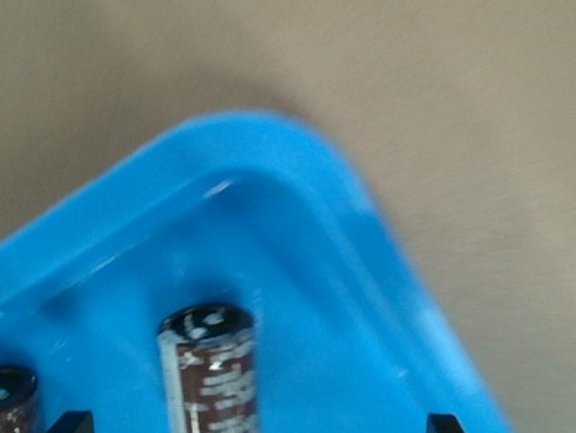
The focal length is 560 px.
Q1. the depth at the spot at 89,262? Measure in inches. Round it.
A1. Somewhere near 7 in.

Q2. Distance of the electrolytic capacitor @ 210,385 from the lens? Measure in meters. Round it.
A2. The camera is 0.17 m from the electrolytic capacitor @ 210,385.

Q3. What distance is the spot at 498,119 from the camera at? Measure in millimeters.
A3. Roughly 176 mm from the viewpoint.

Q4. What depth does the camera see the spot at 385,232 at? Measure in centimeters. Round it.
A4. Its depth is about 15 cm.

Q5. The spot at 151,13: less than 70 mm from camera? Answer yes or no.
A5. no

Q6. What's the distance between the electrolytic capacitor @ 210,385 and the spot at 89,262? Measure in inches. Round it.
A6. I'd say 2 in.

